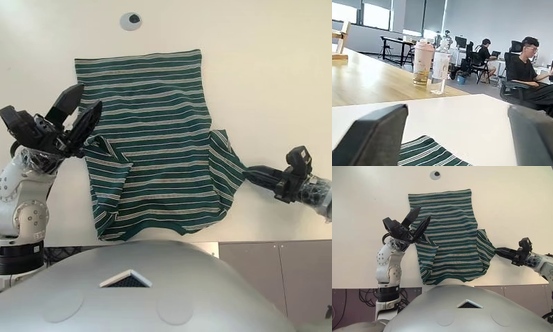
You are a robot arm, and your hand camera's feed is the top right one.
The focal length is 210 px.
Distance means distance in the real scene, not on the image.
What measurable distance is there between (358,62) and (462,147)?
85.0 cm

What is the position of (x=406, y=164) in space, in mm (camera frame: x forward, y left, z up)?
(312, 53, -120)

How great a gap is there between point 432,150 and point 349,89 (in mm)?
406

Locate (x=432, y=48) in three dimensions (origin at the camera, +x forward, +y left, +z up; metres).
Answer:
(0.843, 0.037, 0.135)

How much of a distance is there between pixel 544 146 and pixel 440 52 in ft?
2.30

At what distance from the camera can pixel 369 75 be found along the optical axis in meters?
0.87

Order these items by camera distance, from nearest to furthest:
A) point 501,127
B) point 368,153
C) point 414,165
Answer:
point 368,153
point 414,165
point 501,127

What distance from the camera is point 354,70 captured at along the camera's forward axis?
2.923ft

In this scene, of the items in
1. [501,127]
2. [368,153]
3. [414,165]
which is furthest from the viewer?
[501,127]

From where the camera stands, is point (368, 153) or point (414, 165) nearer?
point (368, 153)

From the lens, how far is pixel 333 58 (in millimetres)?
1053

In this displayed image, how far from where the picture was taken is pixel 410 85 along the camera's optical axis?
2.684ft

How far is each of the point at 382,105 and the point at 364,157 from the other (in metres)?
0.49

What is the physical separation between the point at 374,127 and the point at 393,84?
2.401 ft

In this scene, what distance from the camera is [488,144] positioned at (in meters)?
0.42

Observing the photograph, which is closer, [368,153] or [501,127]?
[368,153]

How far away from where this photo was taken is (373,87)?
0.71 meters

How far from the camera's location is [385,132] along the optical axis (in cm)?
7.6

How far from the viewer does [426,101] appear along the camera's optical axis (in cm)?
61.6

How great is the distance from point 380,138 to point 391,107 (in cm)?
2.0

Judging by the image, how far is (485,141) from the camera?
1.412ft

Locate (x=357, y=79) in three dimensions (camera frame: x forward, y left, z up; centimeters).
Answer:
(77.8, 30.5, 1.2)

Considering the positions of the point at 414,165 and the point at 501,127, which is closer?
the point at 414,165
